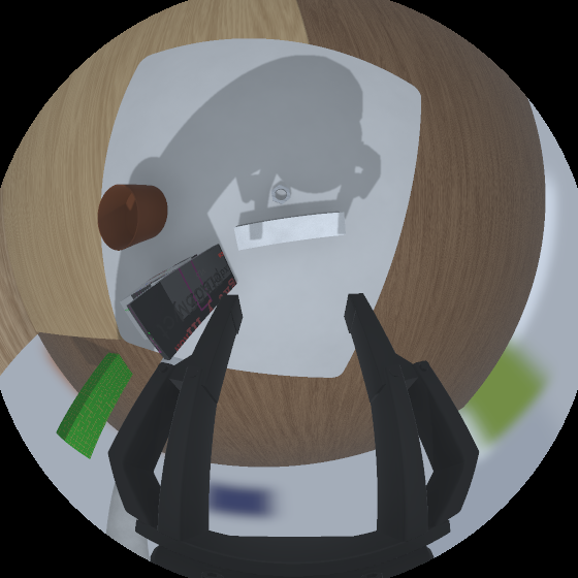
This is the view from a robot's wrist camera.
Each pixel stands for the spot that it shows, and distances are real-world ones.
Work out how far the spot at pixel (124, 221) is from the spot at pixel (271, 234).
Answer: 17.2cm
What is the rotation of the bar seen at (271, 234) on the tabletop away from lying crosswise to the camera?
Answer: 8°
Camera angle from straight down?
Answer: 25°
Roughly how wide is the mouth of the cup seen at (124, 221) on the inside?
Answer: 5.8cm
